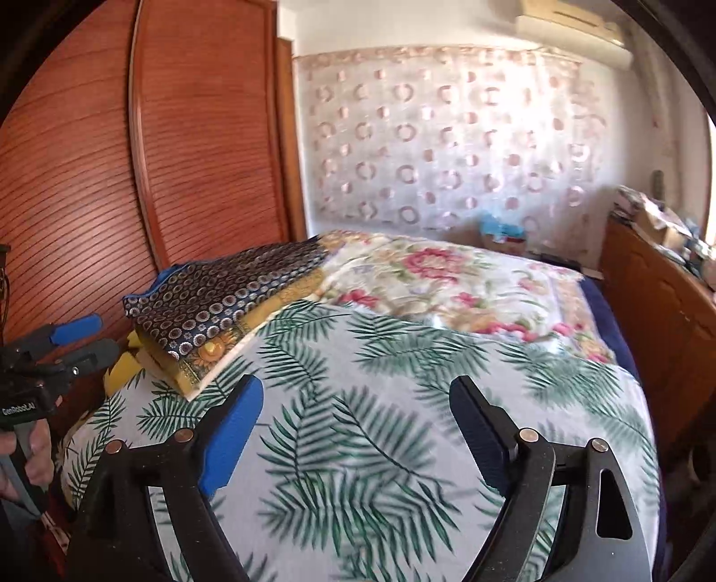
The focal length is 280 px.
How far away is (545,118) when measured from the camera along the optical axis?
3.851 ft

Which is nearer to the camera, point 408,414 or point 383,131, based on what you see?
point 408,414

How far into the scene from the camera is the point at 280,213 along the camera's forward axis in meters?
1.318

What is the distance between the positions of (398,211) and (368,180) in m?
0.312

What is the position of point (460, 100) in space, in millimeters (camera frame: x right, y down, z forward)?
(692, -1327, 1361)

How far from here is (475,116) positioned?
1.384 metres

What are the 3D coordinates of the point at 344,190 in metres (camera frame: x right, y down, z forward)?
(-0.082, -0.861, 2.006)

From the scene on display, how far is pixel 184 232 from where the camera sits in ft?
2.681

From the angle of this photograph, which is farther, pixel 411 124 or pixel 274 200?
pixel 411 124

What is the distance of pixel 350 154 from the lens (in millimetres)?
1842

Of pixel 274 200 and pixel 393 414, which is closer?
pixel 393 414

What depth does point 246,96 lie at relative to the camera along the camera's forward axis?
875 millimetres

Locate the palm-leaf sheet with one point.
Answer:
(358, 358)

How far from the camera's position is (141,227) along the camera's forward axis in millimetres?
667

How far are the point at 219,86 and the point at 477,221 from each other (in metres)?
1.730

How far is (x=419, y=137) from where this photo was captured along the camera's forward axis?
1608mm

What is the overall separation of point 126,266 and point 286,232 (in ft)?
2.869

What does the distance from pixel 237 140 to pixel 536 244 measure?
1.903m
